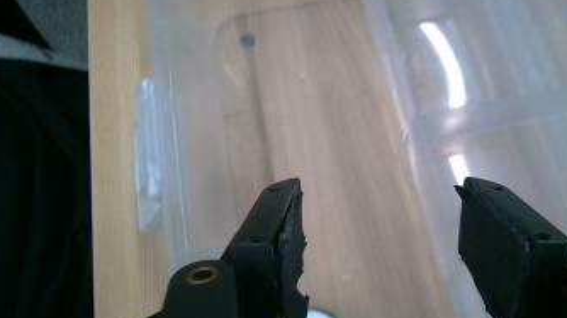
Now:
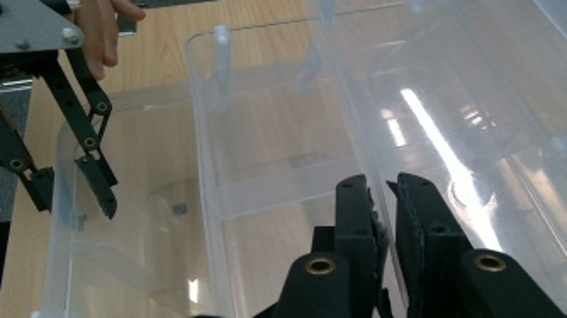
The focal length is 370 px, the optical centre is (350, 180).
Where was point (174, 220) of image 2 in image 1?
[242, 52]
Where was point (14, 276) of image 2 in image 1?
[100, 93]
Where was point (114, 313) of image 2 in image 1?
[194, 131]
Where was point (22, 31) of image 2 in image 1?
out of view
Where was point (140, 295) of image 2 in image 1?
[216, 117]
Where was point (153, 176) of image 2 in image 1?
[219, 8]
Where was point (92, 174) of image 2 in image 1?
moved
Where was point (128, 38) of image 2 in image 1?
out of view
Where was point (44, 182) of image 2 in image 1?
moved
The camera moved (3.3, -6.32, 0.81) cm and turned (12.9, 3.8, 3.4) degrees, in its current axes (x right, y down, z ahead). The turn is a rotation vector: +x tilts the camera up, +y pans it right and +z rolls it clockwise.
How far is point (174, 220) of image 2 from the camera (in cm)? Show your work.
Match in image 1: (242, 52)
Lens distortion: small
Without the rotation = (242, 52) rotated by (-12.9, -3.8, -3.4) degrees = (216, 145)
Parallax in y = 145 - 220 = -75 px
Pixels from centre = 145 - 180 = -35 px
Depth = (focal length * move down - pixels from centre * move ahead) / parallax = (370 * (-6.32) - (-35) * 0.81) / (-75) = (-2338.4 - (-28.35)) / (-75) = -2310.05 / (-75) = 30.8 cm
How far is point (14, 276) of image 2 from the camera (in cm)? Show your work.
Match in image 1: (100, 93)
Lens distortion: small
Without the rotation = (100, 93) rotated by (-12.9, -3.8, -3.4) degrees = (66, 192)
Parallax in y = 192 - 276 = -84 px
Pixels from centre = 192 - 180 = 12 px
Depth = (focal length * move down - pixels from centre * move ahead) / parallax = (370 * (-6.32) - 12 * 0.81) / (-84) = (-2338.4 - 9.72) / (-84) = -2348.12 / (-84) = 28.0 cm
